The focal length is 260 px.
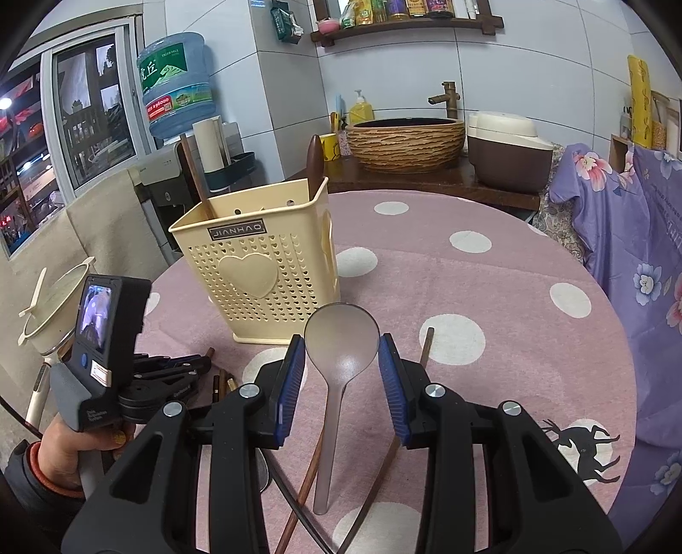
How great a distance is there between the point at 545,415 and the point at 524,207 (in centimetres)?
54.7

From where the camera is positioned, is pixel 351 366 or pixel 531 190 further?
pixel 531 190

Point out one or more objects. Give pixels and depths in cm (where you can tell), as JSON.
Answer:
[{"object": "dark rounded handle", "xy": [315, 164], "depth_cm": 21.2}, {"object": "woven-look basin", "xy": [405, 137], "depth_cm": 59.6}, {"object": "water dispenser bottle", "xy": [176, 84]}, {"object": "translucent spoon", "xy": [337, 371], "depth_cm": 12.1}, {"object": "purple floral cloth", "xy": [618, 220]}, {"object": "brown handle", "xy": [194, 173], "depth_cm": 23.4}]

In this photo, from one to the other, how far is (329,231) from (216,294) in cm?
13.1

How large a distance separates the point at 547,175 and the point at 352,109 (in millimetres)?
777

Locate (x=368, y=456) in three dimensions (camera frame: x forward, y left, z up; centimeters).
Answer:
(16.9, -2.1, -14.2)

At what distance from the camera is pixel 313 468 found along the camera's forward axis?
16.3 cm

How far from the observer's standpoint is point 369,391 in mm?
218

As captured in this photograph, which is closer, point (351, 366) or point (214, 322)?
point (351, 366)

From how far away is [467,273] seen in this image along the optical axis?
32.2 centimetres

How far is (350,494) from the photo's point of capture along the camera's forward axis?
0.473 ft

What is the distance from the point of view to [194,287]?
0.40 meters

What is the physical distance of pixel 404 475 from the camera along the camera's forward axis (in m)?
0.15

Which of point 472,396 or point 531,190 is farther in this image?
point 531,190

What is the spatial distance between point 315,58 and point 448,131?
72.7 centimetres

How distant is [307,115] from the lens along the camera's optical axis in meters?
0.90

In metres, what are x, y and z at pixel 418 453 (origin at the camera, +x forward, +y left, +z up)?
(0.163, -0.060, -0.138)

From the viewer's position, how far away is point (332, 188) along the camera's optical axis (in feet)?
2.41
